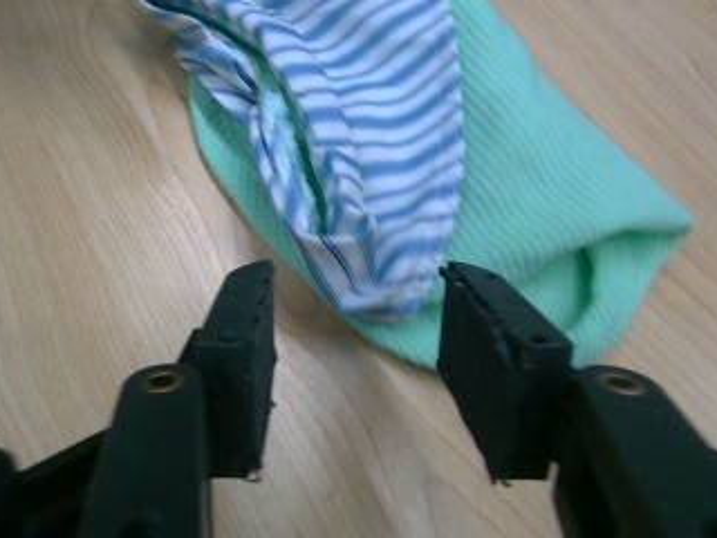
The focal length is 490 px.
Operator: Which is more close to camera, the spot at (x=278, y=379) or the spot at (x=469, y=90)? Format: JSON
Robot: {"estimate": "spot at (x=278, y=379)"}
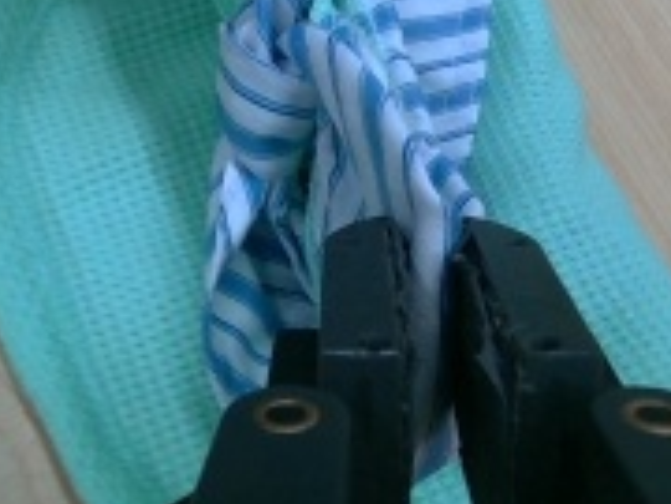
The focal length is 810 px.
Operator: Which is more close to camera, the spot at (x=76, y=311) or the spot at (x=523, y=461)? Format: JSON
Robot: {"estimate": "spot at (x=523, y=461)"}
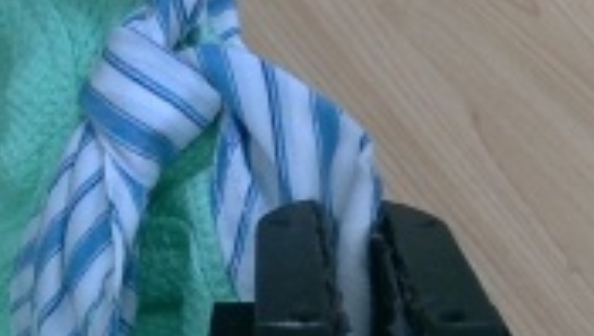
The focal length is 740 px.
Operator: Which is more close to camera, the spot at (x=157, y=120) or the spot at (x=436, y=79)? Format: JSON
Robot: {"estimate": "spot at (x=157, y=120)"}
